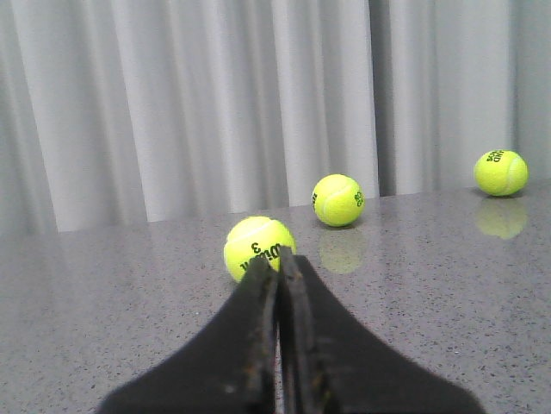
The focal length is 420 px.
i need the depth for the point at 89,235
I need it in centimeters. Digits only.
66.1
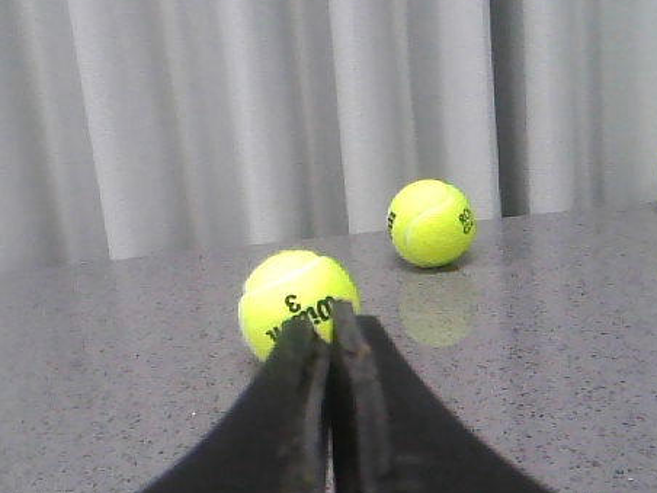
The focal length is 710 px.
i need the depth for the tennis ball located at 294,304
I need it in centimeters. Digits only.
38.0
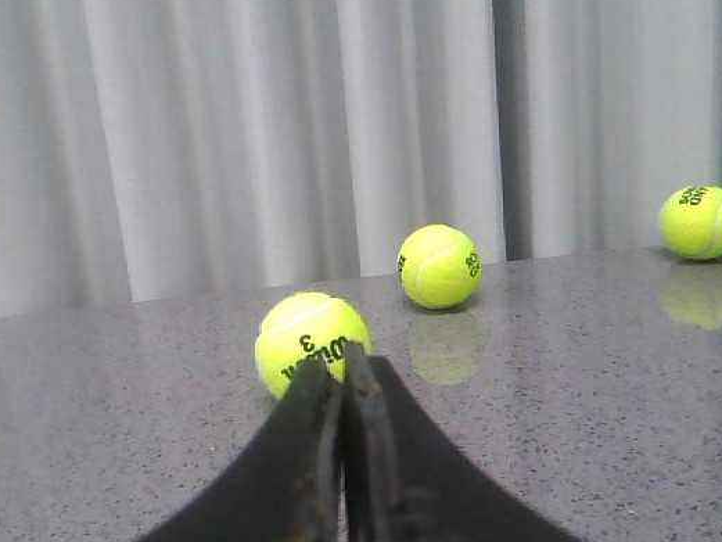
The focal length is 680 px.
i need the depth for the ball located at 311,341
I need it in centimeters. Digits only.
37.9
